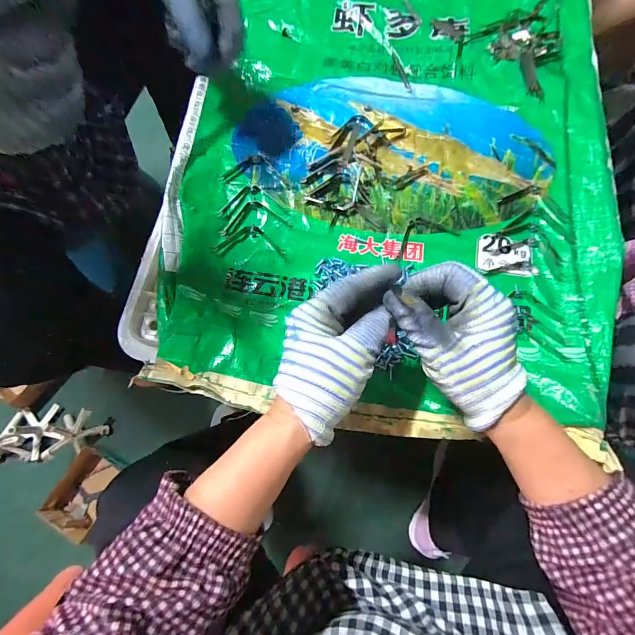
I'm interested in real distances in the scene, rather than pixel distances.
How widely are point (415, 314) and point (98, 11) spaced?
673 mm

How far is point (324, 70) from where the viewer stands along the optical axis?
45.7 centimetres

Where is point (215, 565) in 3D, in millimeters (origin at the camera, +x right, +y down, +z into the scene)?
(-65, 159, 227)

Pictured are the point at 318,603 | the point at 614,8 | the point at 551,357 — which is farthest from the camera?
the point at 614,8

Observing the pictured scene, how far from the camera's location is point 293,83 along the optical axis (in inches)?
17.70

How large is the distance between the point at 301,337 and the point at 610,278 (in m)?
0.323

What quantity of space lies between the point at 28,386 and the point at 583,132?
1008 millimetres

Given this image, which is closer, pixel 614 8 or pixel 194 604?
pixel 194 604

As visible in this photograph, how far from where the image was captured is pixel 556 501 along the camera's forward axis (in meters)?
0.246

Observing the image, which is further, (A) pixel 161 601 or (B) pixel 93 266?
(B) pixel 93 266

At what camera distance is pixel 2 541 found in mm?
746

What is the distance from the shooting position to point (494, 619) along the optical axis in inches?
13.42

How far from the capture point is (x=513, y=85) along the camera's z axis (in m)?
0.440

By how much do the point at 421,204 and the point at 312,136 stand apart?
0.158 metres

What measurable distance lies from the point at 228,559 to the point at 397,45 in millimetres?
585

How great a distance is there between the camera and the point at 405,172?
0.416 metres

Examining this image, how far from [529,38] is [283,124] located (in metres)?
0.331

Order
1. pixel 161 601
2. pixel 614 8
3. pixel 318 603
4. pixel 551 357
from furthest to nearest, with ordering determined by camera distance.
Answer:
pixel 614 8 → pixel 318 603 → pixel 551 357 → pixel 161 601

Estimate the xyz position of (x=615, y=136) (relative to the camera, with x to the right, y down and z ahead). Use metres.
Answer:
(0.422, -0.256, 0.502)

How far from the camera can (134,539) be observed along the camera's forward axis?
0.733ft

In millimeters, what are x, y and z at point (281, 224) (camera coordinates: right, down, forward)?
(-40, -104, 399)

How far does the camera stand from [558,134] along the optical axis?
0.418 meters

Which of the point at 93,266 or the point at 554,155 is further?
the point at 93,266
